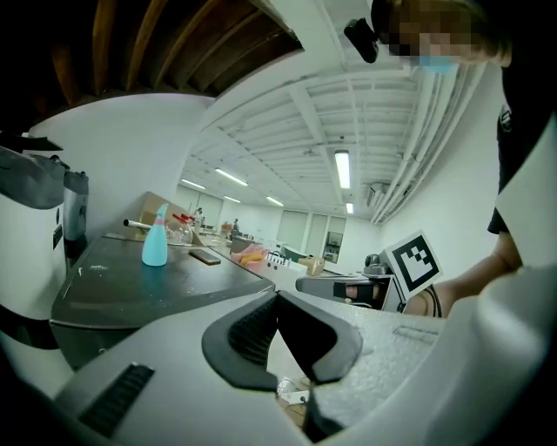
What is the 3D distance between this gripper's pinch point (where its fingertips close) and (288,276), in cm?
317.7

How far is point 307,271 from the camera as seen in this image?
4662 mm

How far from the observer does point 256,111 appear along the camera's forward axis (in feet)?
5.233

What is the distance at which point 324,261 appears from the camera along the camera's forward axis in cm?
487.8

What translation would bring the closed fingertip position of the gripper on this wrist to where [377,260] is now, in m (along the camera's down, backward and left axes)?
(0.003, -0.055, -0.144)

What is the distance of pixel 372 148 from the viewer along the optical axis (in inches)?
66.20

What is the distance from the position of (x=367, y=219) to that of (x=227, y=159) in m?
5.577

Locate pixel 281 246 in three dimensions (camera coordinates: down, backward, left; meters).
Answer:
(1.182, -6.349, -0.234)

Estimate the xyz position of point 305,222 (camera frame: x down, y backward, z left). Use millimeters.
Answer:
(-20, -5478, -1205)

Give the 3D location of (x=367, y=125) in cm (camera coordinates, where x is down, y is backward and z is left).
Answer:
(-132.0, -131.1, -123.2)

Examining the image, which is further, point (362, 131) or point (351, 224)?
point (351, 224)

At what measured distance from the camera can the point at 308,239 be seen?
5.438 meters

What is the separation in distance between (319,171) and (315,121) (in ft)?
5.333

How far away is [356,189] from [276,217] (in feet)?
11.465

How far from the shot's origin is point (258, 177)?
4.286m

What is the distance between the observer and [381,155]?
1727 millimetres

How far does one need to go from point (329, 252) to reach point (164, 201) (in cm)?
541.6

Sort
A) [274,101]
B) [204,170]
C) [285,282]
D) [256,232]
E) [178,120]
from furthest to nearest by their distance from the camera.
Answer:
1. [256,232]
2. [204,170]
3. [285,282]
4. [274,101]
5. [178,120]

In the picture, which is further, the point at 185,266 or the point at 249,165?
the point at 249,165

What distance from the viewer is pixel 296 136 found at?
2015mm

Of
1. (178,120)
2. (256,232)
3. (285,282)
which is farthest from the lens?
(256,232)

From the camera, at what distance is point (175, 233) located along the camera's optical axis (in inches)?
31.86

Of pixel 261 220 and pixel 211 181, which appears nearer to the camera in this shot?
pixel 211 181

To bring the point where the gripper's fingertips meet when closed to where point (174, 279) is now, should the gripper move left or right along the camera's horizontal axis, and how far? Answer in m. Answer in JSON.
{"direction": "left", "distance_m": 0.299}

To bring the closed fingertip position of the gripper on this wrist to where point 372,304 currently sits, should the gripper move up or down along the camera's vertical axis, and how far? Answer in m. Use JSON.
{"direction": "down", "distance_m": 0.047}

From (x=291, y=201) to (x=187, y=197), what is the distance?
15.231 feet

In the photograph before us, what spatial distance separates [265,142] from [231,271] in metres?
2.635
